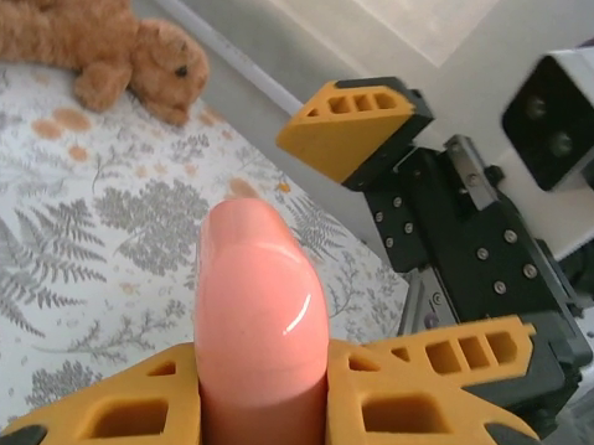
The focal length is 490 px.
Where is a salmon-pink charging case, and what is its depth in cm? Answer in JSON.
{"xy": [261, 324], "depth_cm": 7.3}
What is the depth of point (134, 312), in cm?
38.2
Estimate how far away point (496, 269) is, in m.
0.205
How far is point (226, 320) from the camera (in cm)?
7.5
